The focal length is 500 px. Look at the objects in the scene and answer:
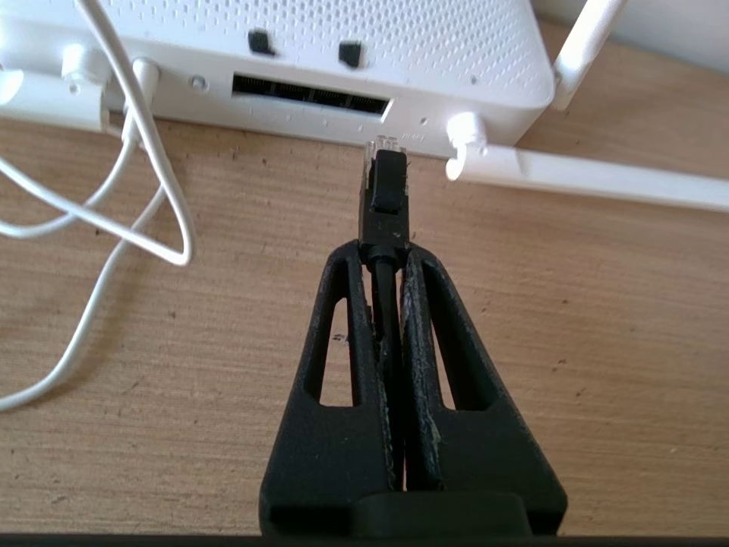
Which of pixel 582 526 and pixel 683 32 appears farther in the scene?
pixel 683 32

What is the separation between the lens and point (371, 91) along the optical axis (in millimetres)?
168

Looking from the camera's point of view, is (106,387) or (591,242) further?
(591,242)

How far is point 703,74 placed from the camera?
30.2 cm

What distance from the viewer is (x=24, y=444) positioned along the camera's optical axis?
0.118 m

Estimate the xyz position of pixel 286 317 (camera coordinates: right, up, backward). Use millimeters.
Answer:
(-25, -14, -155)

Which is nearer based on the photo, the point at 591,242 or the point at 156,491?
the point at 156,491

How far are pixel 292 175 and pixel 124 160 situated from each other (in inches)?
2.34

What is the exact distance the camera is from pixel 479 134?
7.05 inches

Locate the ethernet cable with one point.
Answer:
[386, 186]

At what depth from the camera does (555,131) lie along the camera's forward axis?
0.235 metres

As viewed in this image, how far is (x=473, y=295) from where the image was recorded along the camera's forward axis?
0.181m

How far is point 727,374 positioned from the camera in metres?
0.195

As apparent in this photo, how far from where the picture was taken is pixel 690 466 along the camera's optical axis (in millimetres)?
172

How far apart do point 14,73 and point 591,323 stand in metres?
0.206

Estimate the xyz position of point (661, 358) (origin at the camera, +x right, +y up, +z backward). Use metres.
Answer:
(0.112, -0.032, -0.190)

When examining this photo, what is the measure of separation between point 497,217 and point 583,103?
3.93 inches

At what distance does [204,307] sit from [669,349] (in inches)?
6.79
